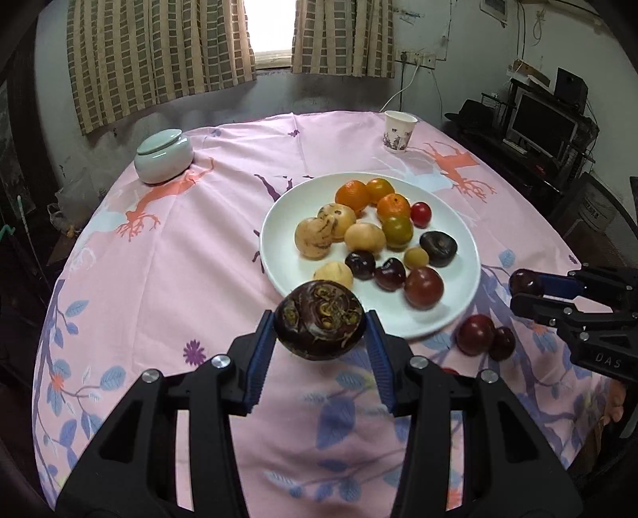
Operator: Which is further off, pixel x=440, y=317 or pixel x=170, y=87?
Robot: pixel x=170, y=87
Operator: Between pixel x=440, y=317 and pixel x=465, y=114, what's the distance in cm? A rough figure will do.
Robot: about 130 centimetres
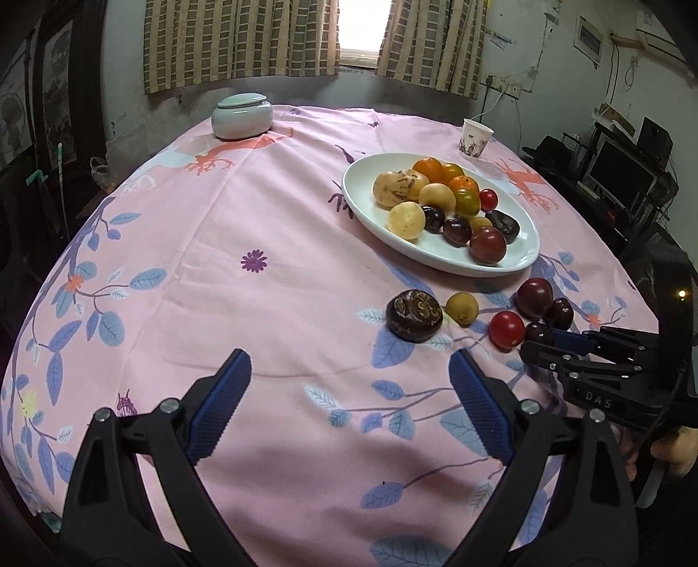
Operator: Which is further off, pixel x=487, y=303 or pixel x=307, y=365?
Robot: pixel x=487, y=303
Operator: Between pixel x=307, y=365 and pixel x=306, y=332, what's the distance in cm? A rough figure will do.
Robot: about 3 centimetres
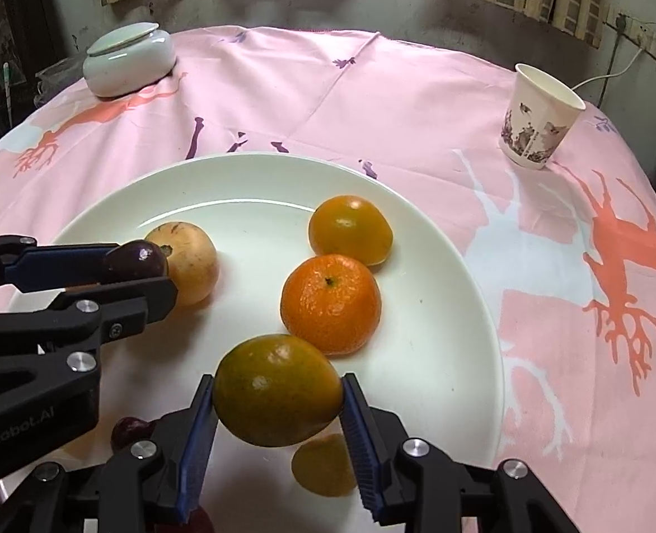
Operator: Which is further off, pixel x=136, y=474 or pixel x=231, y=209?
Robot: pixel x=231, y=209
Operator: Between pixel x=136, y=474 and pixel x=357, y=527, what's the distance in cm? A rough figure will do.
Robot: about 10 centimetres
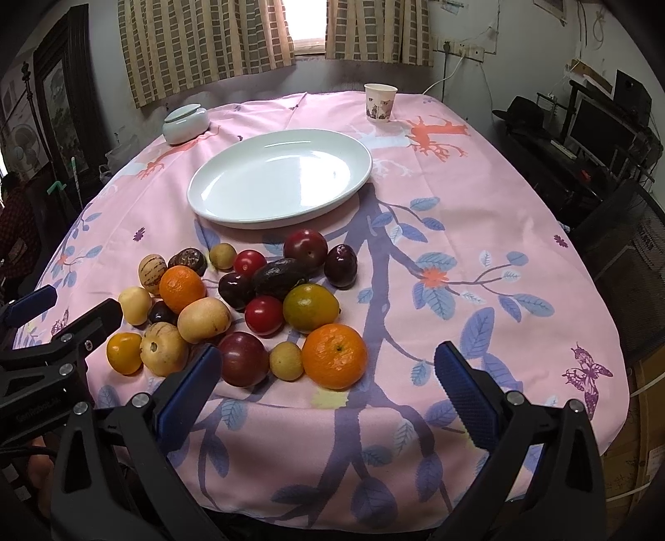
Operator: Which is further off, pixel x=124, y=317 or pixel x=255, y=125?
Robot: pixel x=255, y=125
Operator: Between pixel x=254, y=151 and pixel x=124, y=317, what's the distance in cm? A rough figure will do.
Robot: about 33 centimetres
